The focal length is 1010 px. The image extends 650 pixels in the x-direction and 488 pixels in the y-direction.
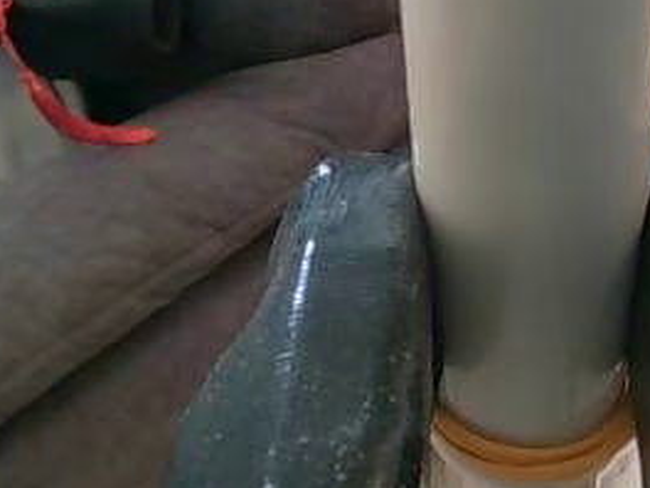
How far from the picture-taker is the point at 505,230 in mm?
80

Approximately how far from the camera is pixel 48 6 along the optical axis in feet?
2.560

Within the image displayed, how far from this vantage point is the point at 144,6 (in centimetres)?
78.6

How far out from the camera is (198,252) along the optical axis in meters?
0.706

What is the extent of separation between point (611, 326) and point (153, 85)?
780 millimetres

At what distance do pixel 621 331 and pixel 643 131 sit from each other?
0.070 feet

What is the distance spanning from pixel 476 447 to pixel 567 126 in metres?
0.037

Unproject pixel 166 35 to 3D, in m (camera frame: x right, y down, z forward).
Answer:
(-0.125, -0.167, 0.811)

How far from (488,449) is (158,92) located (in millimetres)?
773

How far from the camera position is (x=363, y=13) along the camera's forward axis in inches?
32.58

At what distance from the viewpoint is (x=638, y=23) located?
0.070 meters

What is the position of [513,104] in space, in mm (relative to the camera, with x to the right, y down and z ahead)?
(14, -10, 72)

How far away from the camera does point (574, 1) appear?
0.067 meters

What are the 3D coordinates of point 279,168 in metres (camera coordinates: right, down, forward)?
(-0.032, -0.057, 0.756)

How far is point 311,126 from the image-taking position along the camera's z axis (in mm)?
781

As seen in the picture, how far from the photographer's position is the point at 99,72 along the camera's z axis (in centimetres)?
81.5
